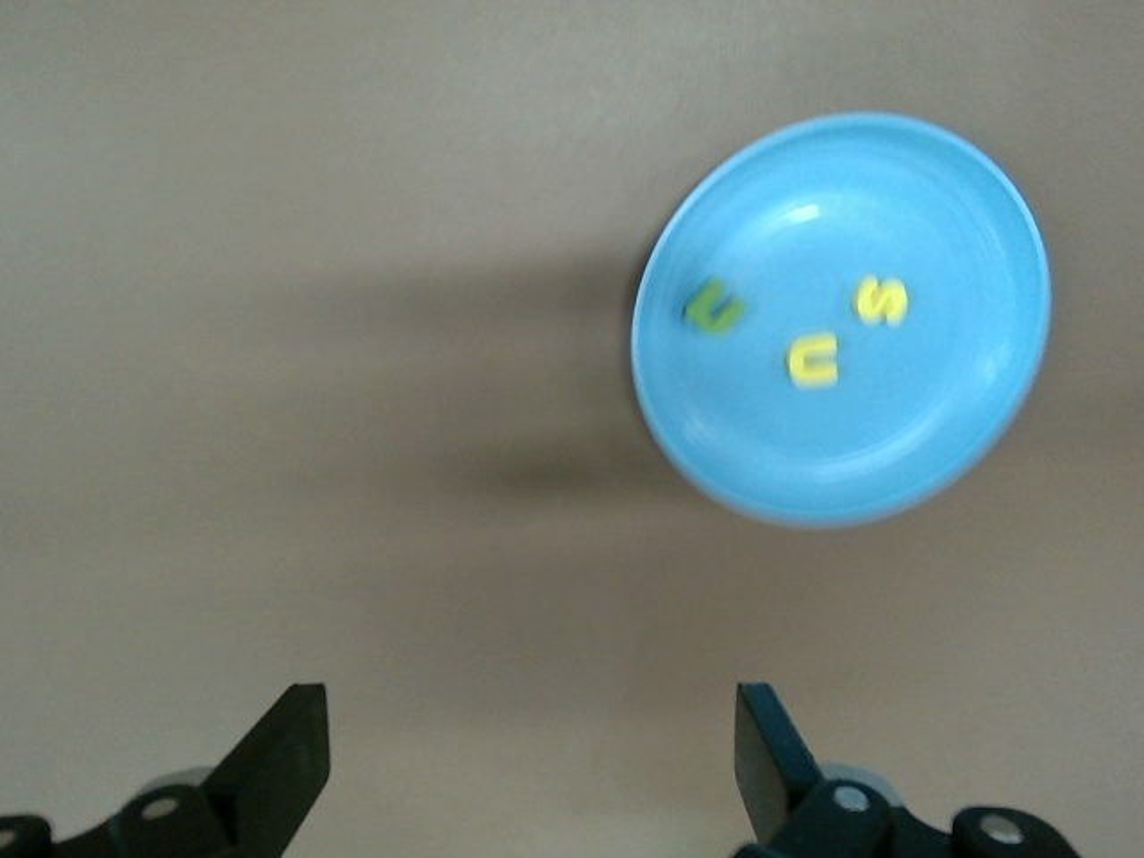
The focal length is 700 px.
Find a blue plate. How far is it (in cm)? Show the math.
Pixel: (842, 431)
Opposite edges: (633, 319), (1050, 319)
Apparent size = 1050 - 633 = 417 px
Real size ≈ 19.7 cm
Distance = focal length * real size / apparent size = 700 * 19.7 / 417 = 33.1 cm
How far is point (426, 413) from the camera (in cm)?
36.9
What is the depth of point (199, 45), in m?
0.309
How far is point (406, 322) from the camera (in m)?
0.352
